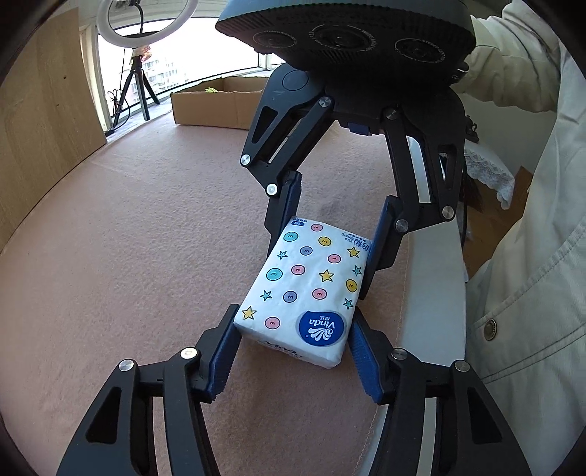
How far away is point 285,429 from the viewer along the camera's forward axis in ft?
0.298

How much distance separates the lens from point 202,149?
26.5 cm

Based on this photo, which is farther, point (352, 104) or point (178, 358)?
point (352, 104)

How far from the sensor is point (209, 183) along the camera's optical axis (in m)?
0.213

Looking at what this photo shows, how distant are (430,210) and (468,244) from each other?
1070 mm

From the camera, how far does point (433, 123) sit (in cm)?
7.9

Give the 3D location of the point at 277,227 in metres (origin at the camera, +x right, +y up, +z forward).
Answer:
(-0.010, 0.013, 0.128)

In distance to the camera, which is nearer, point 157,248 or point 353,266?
point 353,266

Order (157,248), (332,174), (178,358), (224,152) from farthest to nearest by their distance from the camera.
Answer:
(224,152), (332,174), (157,248), (178,358)

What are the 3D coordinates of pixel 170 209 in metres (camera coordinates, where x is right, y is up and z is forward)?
(-0.115, 0.037, 0.187)

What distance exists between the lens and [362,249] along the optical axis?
0.411ft

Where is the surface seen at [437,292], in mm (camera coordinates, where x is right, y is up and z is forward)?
(112, -33, 149)

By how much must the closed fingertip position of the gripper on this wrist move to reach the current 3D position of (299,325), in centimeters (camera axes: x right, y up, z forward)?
(0.3, 0.0, -3.3)

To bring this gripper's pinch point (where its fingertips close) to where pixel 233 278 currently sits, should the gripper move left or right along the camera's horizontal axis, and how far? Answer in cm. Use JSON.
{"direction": "left", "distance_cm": 4.0}

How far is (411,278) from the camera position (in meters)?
0.156

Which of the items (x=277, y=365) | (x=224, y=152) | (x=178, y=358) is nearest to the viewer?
(x=178, y=358)

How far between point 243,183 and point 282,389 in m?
0.185

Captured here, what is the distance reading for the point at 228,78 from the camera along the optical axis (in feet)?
1.260

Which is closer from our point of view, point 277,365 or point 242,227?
point 277,365

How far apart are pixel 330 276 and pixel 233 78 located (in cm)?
50.1

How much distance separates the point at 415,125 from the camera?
8.3cm

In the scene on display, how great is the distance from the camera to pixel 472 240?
0.860 meters

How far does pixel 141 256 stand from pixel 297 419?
0.161 meters

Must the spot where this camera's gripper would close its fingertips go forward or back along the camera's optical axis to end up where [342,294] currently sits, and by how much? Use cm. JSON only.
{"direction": "back", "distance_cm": 2.3}

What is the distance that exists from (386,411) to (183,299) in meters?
0.144

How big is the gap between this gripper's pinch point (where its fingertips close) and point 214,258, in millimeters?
69

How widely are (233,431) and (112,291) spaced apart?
132mm
